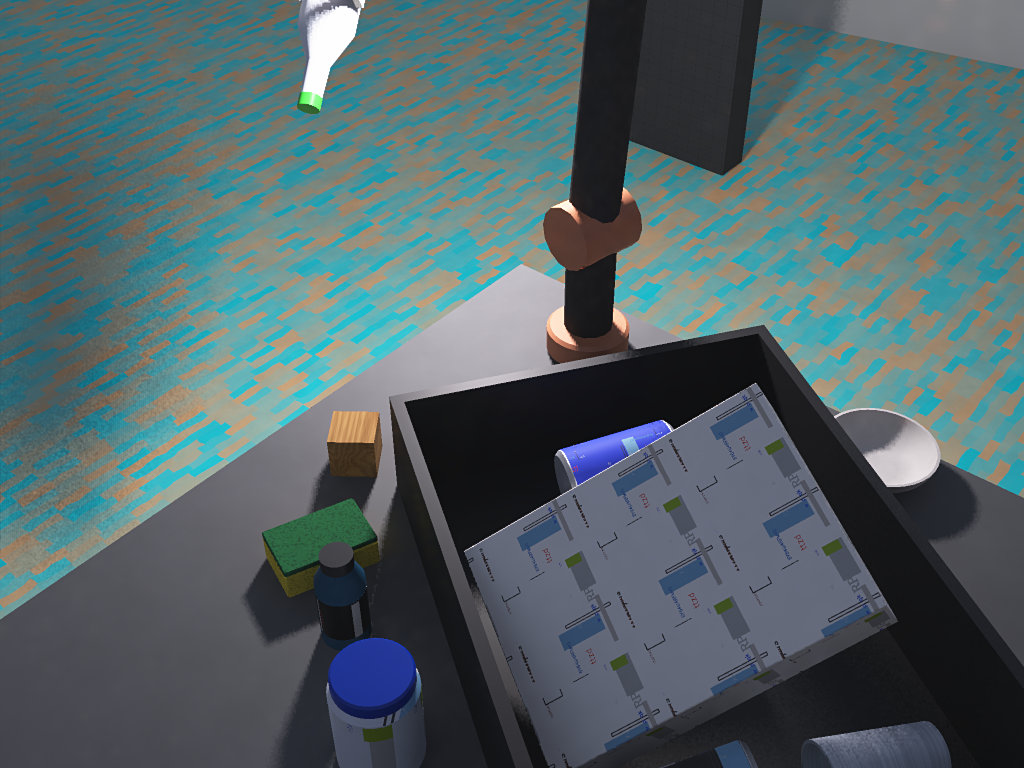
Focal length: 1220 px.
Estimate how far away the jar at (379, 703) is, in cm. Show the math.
True span ≈ 7.2 cm
Endpoints: (329, 708), (422, 700)
Span in the image = √((422 - 329)² + (708 - 700)²) = 93 px
Depth = focal length · true span / span in the image = 1220 · 7.2 / 93 = 94.5 cm
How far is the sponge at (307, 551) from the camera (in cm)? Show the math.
True span ≈ 10.0 cm
Endpoints: (271, 566), (370, 526)
Span in the image = √((370 - 271)² + (566 - 526)²) = 107 px
Depth = focal length · true span / span in the image = 1220 · 10.0 / 107 = 114.0 cm
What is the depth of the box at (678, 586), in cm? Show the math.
True span ≈ 28.7 cm
Endpoints: (515, 681), (827, 501)
Span in the image = √((827 - 515)² + (681 - 501)²) = 360 px
Depth = focal length · true span / span in the image = 1220 · 28.7 / 360 = 97.3 cm
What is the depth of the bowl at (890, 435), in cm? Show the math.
True span ≈ 10.1 cm
Endpoints: (869, 408), (925, 481)
Span in the image = √((925 - 869)² + (481 - 408)²) = 92 px
Depth = focal length · true span / span in the image = 1220 · 10.1 / 92 = 133.9 cm
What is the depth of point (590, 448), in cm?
112.0
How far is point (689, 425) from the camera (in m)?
1.00
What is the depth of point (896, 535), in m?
1.07
